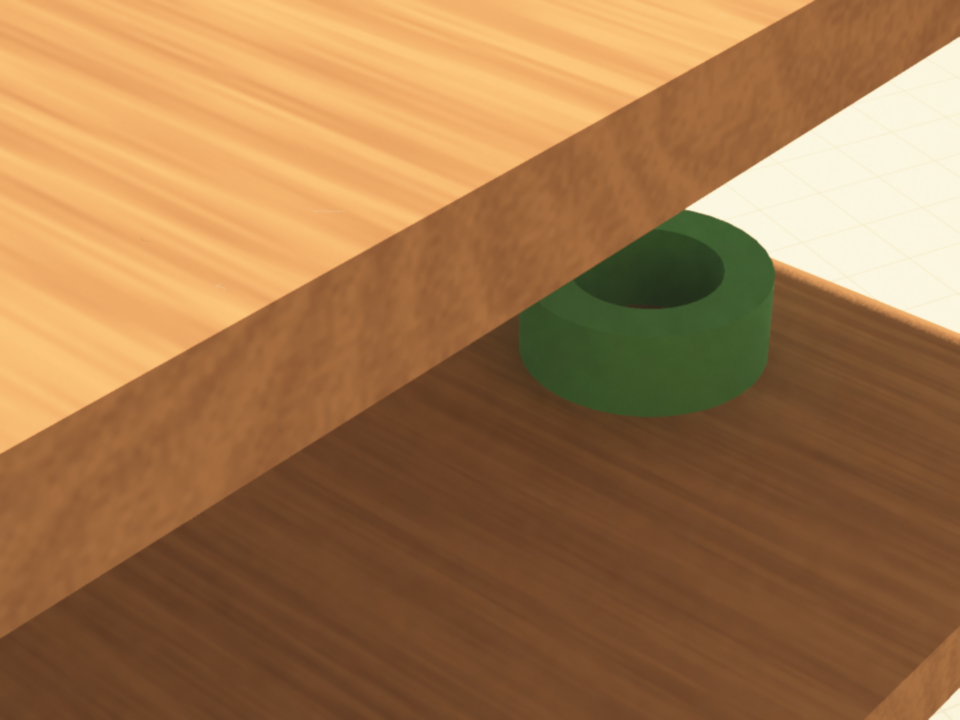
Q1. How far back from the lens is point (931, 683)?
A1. Seen from the camera, point (931, 683) lies at a depth of 35.4 centimetres.

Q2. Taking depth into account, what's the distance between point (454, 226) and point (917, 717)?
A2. The real-world distance between point (454, 226) and point (917, 717) is approximately 19.0 centimetres.

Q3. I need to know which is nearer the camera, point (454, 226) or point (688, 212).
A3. Checking point (454, 226) against point (688, 212), the one with less depth is point (454, 226).

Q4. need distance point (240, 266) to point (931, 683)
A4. The distance from point (240, 266) to point (931, 683) is 20.5 centimetres.

